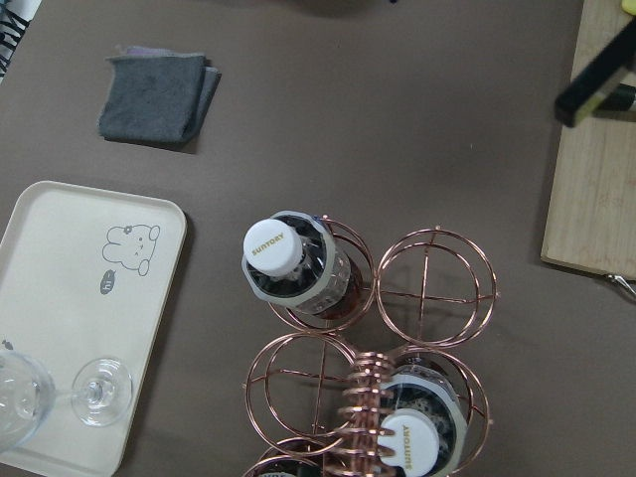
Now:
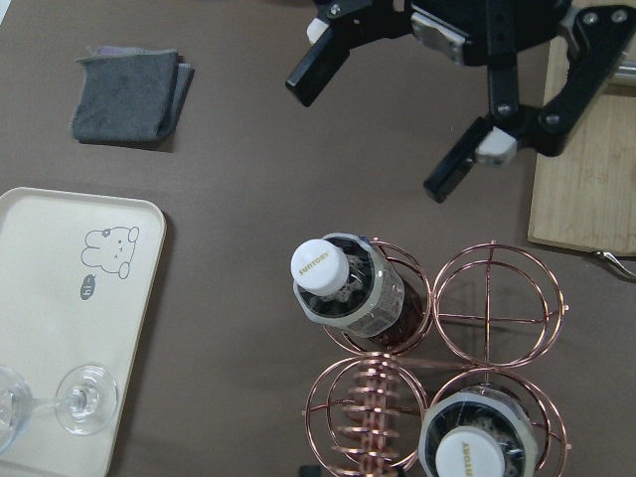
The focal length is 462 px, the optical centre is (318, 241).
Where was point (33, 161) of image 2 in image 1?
[59, 155]
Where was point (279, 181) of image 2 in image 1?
[300, 188]
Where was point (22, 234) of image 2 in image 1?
[45, 226]
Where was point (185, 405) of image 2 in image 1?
[198, 403]
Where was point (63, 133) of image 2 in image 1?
[89, 130]
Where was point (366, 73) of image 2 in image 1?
[389, 86]
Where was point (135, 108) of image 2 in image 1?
[162, 109]
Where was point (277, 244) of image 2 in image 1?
hidden
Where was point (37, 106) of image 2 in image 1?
[65, 102]
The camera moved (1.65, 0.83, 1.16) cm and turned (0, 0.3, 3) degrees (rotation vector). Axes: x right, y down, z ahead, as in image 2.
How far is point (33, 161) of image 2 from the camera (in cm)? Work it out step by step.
In image 1: (59, 155)
Lens distortion: small
Without the rotation = (59, 155) rotated by (0, -0.3, -3) degrees = (52, 169)
Disparity in x = 52 - 33 = 19 px
Pixels from centre = 52 - 318 = -266 px
Depth = (focal length · move right - pixels from centre · move ahead) / disparity = (462 · 1.65 - (-266) · 1.16) / 19 = (762.3 - (-308.56)) / 19 = 1070.86 / 19 = 56.4 cm
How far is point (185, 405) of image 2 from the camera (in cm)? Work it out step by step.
In image 1: (198, 403)
Lens distortion: small
Without the rotation = (198, 403) rotated by (0, -0.3, -3) degrees = (204, 409)
Disparity in x = 204 - 185 = 19 px
Pixels from centre = 204 - 318 = -114 px
Depth = (focal length · move right - pixels from centre · move ahead) / disparity = (462 · 1.65 - (-114) · 1.16) / 19 = (762.3 - (-132.24)) / 19 = 894.54 / 19 = 47.1 cm
